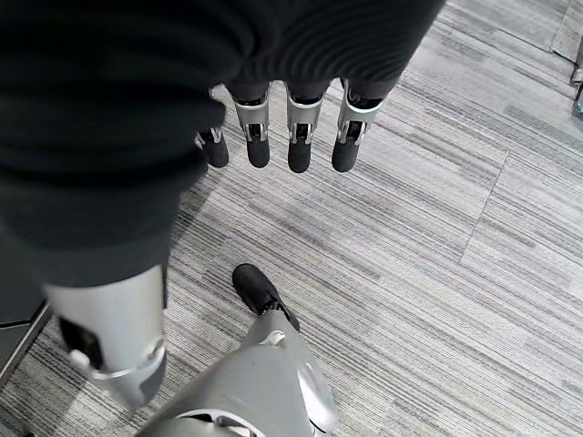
Prompt: Checking: how far is the spot at x=202, y=116 from the spot at x=487, y=204 (cm)?
Response: 73.4cm

Prompt: How far back is the spot at x=487, y=204 relative to the spot at x=202, y=116, as seen by the camera (cm)?
Response: 56.0cm

Prompt: Taking the spot at x=70, y=310 as the reference, how far behind it is the spot at x=190, y=231 in depth (cm)?
Response: 56.0cm

Prompt: Which is the closer of the two, the spot at x=138, y=350 or the spot at x=305, y=196?
Response: The spot at x=138, y=350

Prompt: Quick one: depth of the spot at x=171, y=420 (cm)?
Response: 14.0cm

Prompt: How far from the spot at x=190, y=231 is the spot at x=138, y=350 (cm)?
Response: 56.1cm

